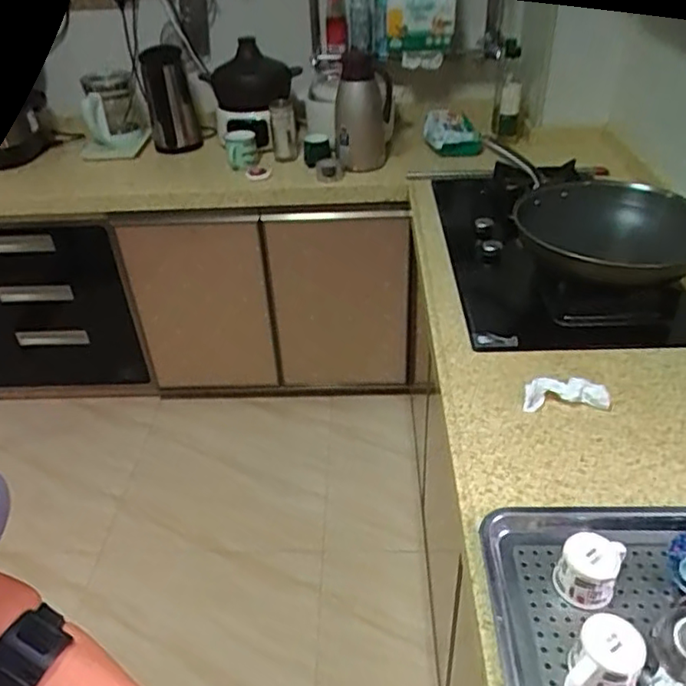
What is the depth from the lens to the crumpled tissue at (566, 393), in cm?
91.2
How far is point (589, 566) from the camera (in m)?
0.605
